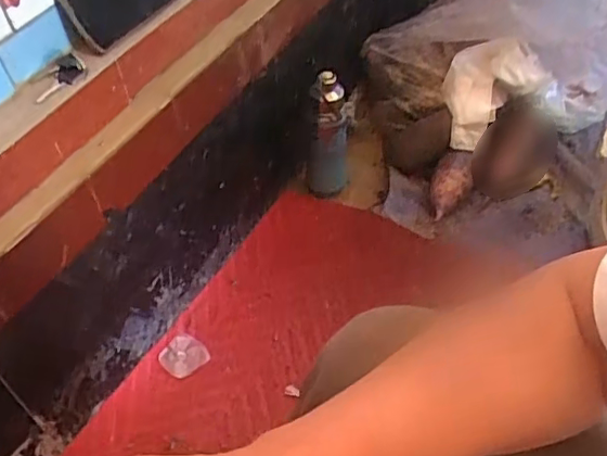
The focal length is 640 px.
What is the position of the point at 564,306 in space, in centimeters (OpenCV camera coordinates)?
(15.0, 4.5, 36.9)

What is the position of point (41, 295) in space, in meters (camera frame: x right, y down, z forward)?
(-0.300, 0.078, 0.734)

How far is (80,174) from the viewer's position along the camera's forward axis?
25.52 inches

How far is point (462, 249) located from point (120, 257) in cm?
54.5

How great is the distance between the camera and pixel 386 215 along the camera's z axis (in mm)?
1078

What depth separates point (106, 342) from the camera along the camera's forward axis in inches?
34.05

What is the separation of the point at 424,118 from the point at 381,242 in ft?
0.862

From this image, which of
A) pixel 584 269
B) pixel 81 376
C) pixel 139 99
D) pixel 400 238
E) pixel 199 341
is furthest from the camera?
pixel 400 238

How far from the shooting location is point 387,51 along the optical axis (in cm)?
113.4

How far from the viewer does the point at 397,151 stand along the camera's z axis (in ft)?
3.852

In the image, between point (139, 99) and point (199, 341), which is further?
point (199, 341)

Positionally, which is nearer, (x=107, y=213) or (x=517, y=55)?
(x=107, y=213)

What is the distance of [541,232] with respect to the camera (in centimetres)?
104.2

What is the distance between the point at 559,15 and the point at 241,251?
639 millimetres

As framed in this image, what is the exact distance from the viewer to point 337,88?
3.287ft

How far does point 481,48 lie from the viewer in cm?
106.5

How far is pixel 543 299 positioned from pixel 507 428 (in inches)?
3.13

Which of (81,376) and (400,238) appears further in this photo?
(400,238)

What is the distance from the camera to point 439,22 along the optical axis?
1088 millimetres

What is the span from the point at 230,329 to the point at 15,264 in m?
0.384

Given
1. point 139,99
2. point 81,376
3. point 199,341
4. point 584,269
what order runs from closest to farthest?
point 584,269
point 139,99
point 81,376
point 199,341

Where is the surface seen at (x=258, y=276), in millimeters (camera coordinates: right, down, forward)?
(-72, 77, 1030)

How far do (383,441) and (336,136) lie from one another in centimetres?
79.1
